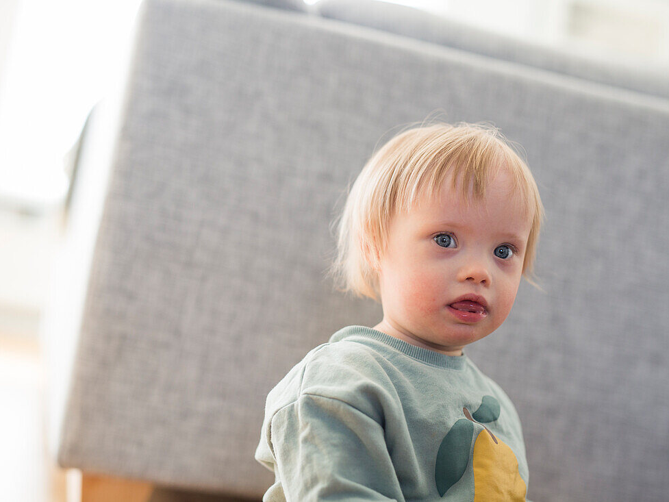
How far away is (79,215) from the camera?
1.06 m

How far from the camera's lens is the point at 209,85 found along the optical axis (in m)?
0.71

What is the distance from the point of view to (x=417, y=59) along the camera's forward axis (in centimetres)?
76

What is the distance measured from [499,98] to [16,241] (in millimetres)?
2234

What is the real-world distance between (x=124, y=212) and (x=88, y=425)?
0.25 meters

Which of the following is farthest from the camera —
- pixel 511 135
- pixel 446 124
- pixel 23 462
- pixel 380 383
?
pixel 23 462

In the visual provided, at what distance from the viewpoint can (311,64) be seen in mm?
732

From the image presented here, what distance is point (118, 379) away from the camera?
665 millimetres

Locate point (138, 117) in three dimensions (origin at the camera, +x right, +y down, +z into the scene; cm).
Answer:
(-23, -16, 69)

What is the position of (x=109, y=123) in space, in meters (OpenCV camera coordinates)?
(-0.30, -0.17, 0.77)

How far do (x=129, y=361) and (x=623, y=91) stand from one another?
2.55ft

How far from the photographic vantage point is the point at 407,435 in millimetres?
467

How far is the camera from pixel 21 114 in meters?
2.55

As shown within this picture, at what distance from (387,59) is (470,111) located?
0.42 ft

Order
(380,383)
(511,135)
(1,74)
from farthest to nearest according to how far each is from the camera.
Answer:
(1,74) → (511,135) → (380,383)

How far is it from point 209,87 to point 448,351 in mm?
422

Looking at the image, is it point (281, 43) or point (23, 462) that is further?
point (23, 462)

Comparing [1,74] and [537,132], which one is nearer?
[537,132]

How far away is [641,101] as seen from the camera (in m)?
0.83

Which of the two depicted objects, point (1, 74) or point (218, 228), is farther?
point (1, 74)

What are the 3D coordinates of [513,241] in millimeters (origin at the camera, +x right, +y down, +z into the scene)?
(161, -9, 525)

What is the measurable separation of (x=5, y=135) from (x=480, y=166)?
103 inches

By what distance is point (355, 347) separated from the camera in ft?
1.65
